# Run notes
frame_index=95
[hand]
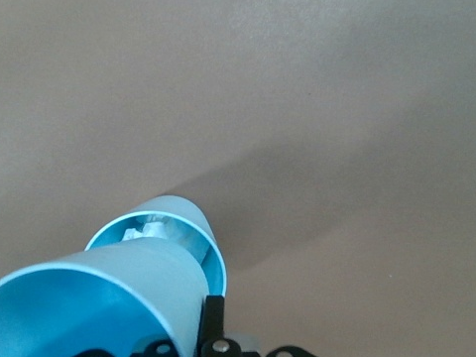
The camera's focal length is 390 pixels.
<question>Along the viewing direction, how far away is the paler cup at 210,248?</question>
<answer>0.267 m</answer>
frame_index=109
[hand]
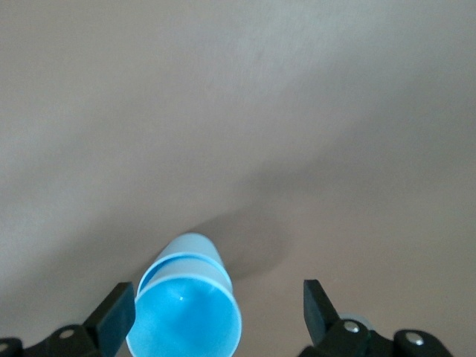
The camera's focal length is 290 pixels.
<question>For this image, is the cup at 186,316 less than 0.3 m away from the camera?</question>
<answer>Yes</answer>
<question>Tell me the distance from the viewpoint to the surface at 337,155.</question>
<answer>0.308 m</answer>
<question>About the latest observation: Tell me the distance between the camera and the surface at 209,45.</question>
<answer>0.281 m</answer>
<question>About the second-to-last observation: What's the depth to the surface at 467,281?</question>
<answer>0.291 m</answer>
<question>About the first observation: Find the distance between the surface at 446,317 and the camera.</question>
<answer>0.295 m</answer>
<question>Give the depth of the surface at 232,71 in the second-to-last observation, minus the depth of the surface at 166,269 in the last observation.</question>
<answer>0.043 m</answer>
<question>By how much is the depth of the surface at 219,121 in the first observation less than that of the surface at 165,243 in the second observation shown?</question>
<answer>0.039 m</answer>
